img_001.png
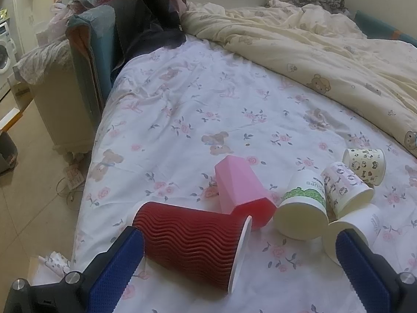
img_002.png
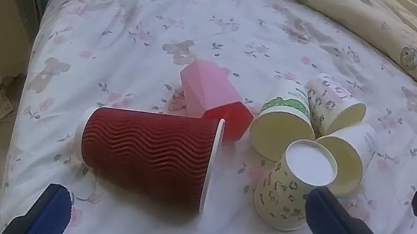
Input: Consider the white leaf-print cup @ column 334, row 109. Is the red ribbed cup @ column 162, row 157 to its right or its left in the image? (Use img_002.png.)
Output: Left.
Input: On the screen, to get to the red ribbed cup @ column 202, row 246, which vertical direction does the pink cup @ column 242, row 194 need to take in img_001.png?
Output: Down.
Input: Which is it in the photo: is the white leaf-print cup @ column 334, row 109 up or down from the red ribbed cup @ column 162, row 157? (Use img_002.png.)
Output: Up.
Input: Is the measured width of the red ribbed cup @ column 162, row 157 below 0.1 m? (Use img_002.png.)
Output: Yes.
